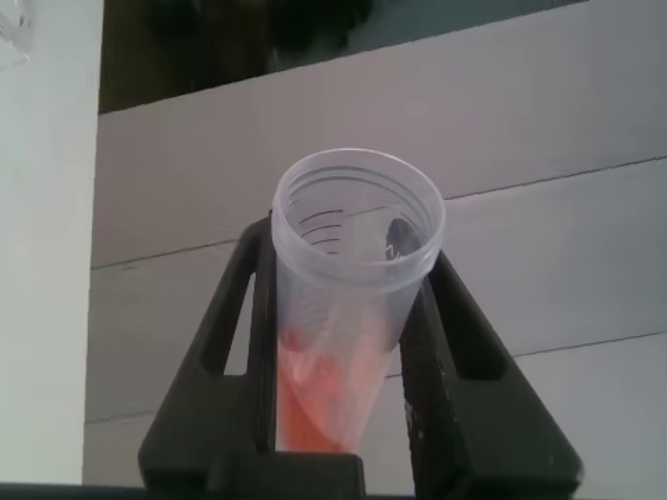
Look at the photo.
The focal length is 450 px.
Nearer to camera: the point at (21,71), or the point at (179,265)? the point at (21,71)
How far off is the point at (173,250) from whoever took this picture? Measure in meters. 1.167 m
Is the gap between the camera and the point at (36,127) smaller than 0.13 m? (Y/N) N
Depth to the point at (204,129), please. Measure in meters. 1.172 m
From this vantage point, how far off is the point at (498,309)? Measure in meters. 1.121 m
